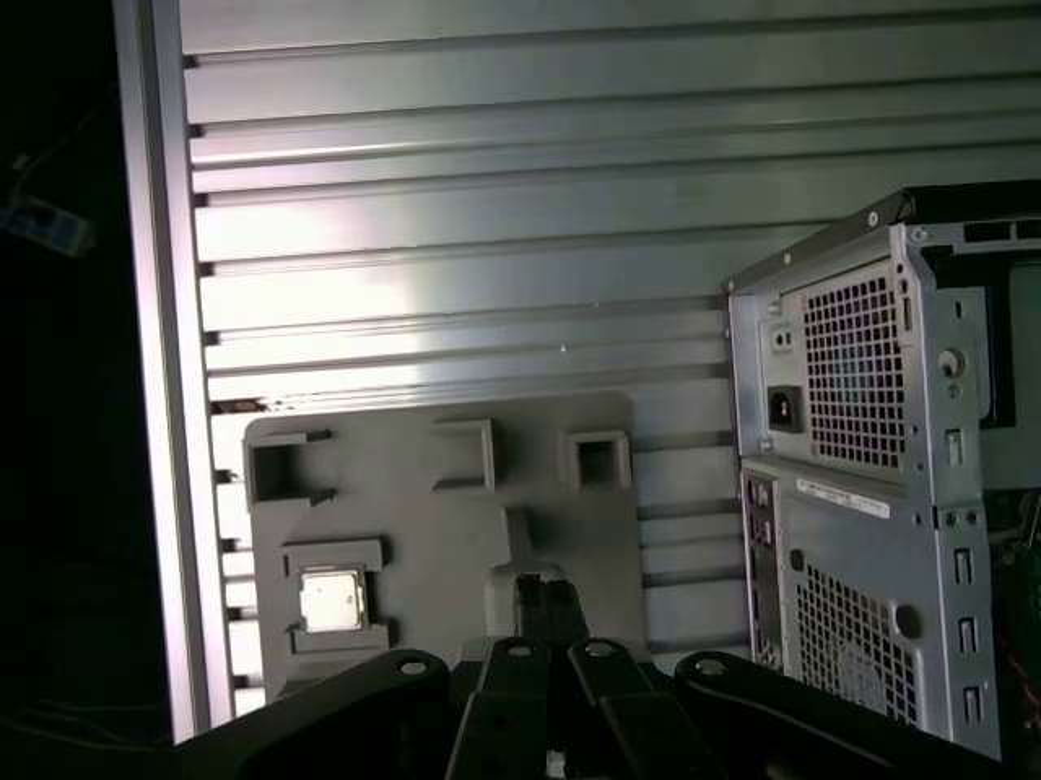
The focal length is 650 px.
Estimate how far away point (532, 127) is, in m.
0.372
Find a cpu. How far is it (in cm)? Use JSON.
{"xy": [334, 603], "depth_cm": 35.2}
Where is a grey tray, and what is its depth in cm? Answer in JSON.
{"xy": [426, 551], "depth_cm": 36.6}
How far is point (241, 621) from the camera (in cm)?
37.2
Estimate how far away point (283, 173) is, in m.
0.370
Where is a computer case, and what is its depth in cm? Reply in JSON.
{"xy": [879, 538], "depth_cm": 23.3}
